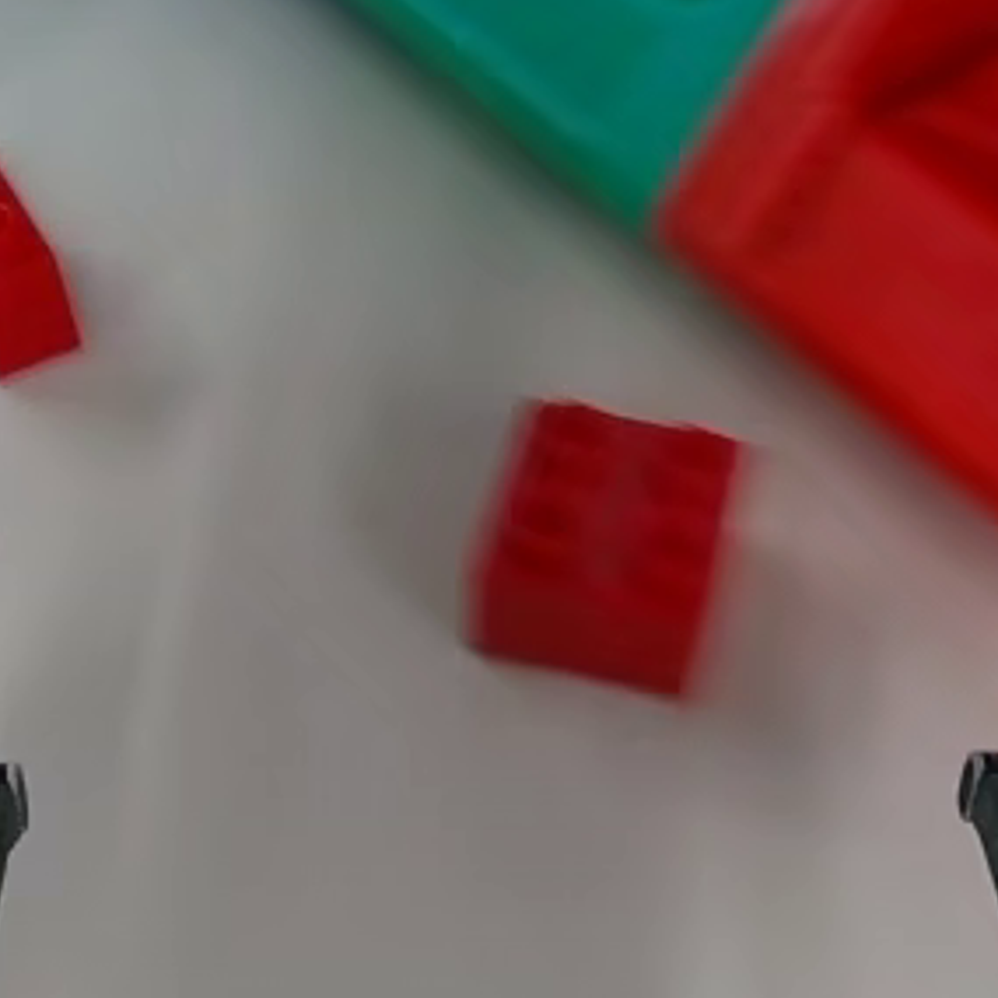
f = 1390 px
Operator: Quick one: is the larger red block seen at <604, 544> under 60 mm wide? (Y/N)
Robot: Y.
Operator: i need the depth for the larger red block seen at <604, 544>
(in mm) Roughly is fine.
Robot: The distance from the camera to the larger red block seen at <604, 544> is 185 mm.
